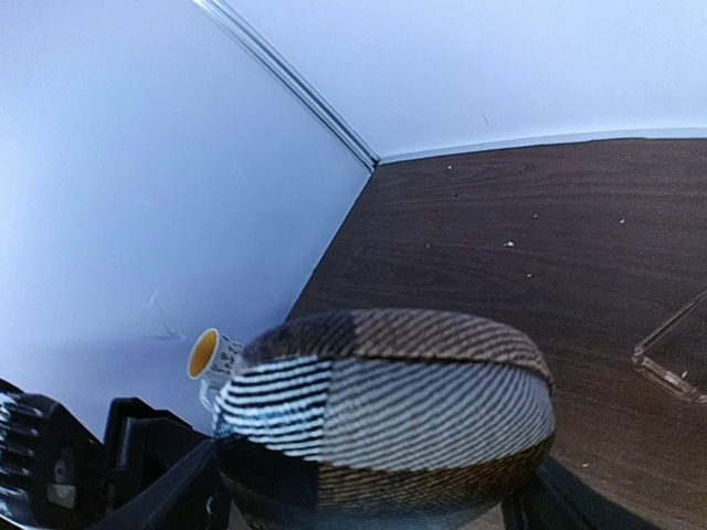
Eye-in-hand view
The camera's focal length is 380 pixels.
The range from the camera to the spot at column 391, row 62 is 53.2 cm.
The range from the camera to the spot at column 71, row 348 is 46.5 cm.
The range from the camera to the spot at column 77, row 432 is 8.7 cm.
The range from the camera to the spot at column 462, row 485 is 4.7 cm.
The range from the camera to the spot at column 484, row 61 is 44.5 cm.
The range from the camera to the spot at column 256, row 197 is 66.2 cm.
